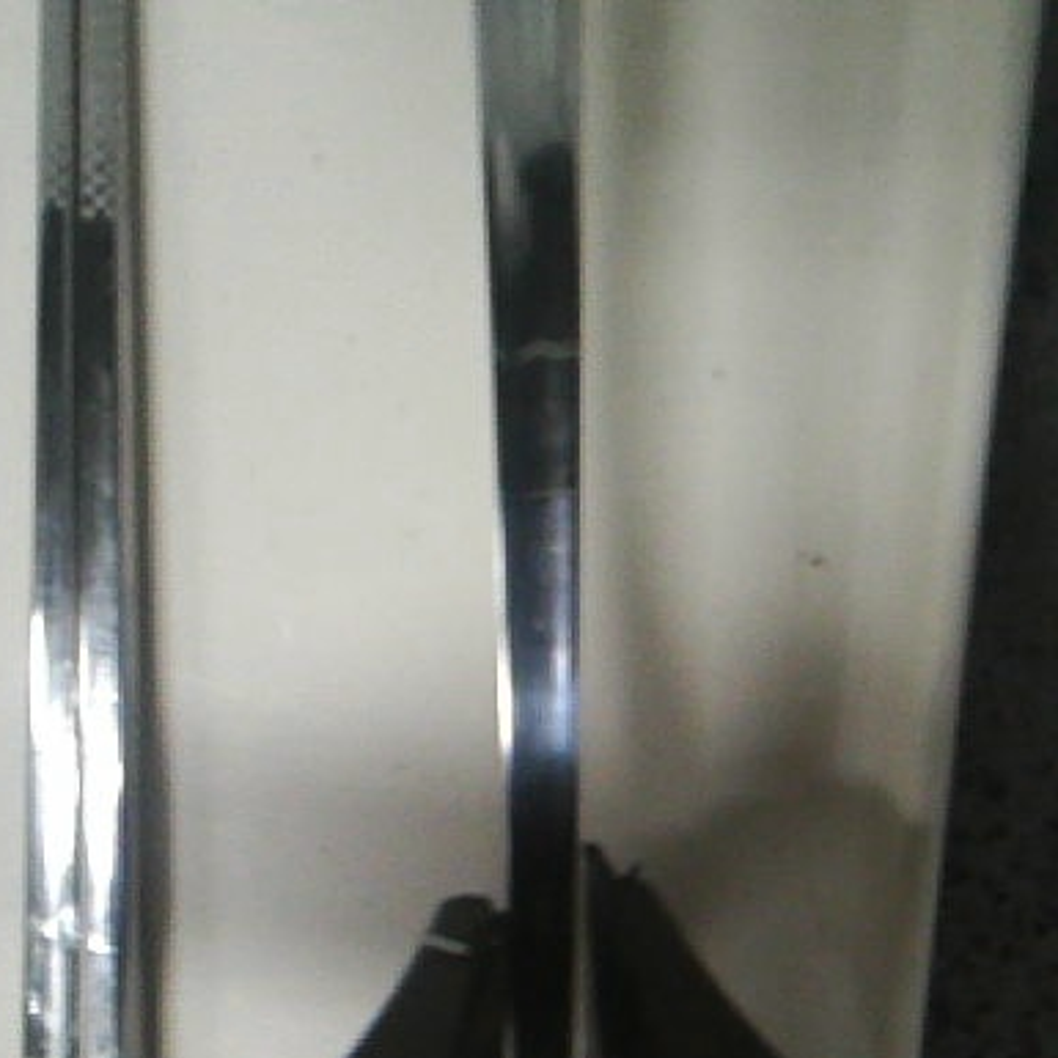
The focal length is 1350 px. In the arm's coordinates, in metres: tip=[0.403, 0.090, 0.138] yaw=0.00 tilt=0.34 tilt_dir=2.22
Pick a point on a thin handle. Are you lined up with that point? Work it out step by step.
Thin handle: at (537, 608)
Spot straight below the gripper: (574, 977)
Gap right in the picture ≈ -0.003 m
Gap up in the picture ≈ 0.033 m
Picture right, in the arm's axes = (cos(yaw), sin(yaw)) = (cos(0.00), sin(0.00)) = (1.000, 0.000)
Picture up, in the arm's axes = (-sin(yaw), cos(yaw)) = (0.000, 1.000)
Move = gap right × picture right + gap up × picture up = -0.003 × (1.000, 0.000) + 0.033 × (0.000, 1.000) = (-0.003, 0.033) m
Target = tip + move = (0.403, 0.090) + (-0.003, 0.033) = (0.400, 0.123) m
Length of the move = √((-0.003)² + 0.033²) = 0.033 m
Lined up (within 0.02 m)? 0.033 ≥ 0.02, so no
